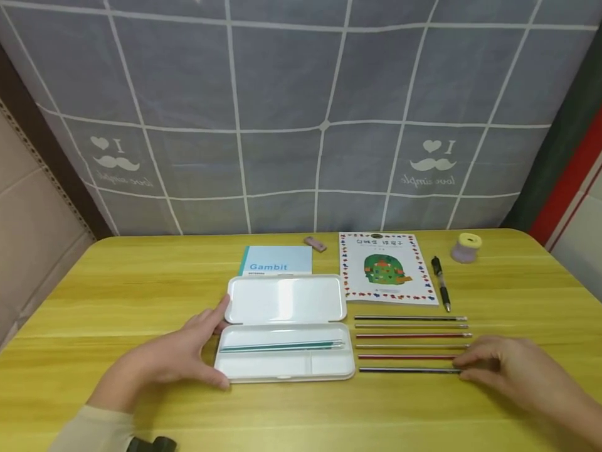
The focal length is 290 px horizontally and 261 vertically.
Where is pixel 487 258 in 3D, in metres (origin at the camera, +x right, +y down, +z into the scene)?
(0.381, 0.074, 0.594)

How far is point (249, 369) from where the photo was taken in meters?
0.42

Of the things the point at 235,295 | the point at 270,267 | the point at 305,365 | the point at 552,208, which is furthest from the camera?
the point at 552,208

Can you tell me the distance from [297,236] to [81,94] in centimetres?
48.0

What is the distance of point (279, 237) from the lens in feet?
2.25

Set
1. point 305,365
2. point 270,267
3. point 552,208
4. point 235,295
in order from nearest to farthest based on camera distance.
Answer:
point 305,365
point 235,295
point 270,267
point 552,208

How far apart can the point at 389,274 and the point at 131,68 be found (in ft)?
1.86

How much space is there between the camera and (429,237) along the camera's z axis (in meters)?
0.65

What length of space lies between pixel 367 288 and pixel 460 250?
22.1cm

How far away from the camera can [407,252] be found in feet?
1.99

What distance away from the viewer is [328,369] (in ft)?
1.38

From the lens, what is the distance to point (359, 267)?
1.893ft

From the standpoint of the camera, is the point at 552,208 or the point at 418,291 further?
the point at 552,208

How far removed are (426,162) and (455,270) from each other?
244mm

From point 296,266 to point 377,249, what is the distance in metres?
0.17

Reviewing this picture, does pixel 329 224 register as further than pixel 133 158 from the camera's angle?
Yes

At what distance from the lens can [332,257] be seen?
0.61 meters

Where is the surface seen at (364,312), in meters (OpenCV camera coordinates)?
(0.108, 0.163, 0.494)

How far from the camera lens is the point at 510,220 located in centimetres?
72.4

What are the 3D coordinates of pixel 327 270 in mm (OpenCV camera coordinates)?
(52, 97, 577)

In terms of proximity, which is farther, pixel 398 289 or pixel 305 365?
pixel 398 289

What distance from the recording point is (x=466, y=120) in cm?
53.7

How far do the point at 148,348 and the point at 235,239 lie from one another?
367mm
